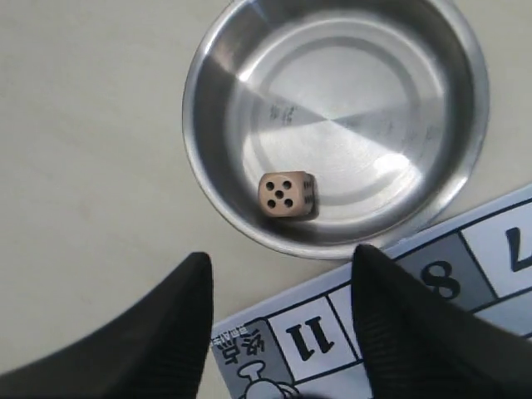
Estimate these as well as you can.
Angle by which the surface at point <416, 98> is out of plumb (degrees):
80
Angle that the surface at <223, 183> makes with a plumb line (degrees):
14
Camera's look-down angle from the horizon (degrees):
71
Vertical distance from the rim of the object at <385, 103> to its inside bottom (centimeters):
4.3
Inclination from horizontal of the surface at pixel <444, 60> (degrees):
76
